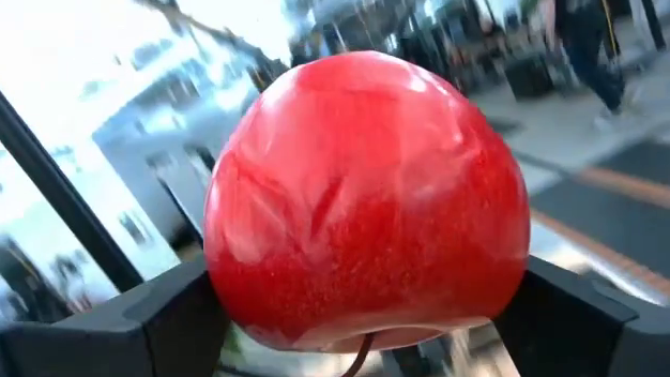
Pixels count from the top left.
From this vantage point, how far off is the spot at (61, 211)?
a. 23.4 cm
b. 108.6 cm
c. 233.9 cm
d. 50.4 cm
d
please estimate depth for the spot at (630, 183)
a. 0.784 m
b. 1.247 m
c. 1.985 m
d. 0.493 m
c
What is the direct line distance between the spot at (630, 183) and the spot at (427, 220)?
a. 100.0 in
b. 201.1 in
a
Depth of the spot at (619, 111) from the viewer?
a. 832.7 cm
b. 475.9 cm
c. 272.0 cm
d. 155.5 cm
c
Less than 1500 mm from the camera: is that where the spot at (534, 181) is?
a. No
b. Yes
a
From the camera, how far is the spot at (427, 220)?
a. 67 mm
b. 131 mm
a
